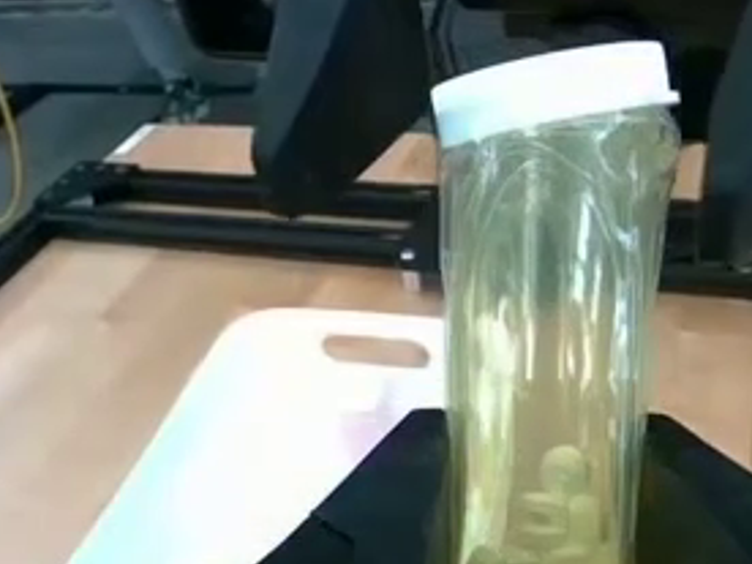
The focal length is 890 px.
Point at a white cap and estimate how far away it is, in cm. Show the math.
Position in the image: (600, 80)
Opposite edges: (433, 113), (666, 68)
Apparent size = sqrt((666 - 433)^2 + (113 - 68)^2) = 237 px
Actual size: about 2.6 cm
Distance = focal length * actual size / apparent size = 890 * 2.6 / 237 = 9.8 cm
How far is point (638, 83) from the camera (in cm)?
9.4
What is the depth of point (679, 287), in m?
0.548
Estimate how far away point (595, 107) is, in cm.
9.4
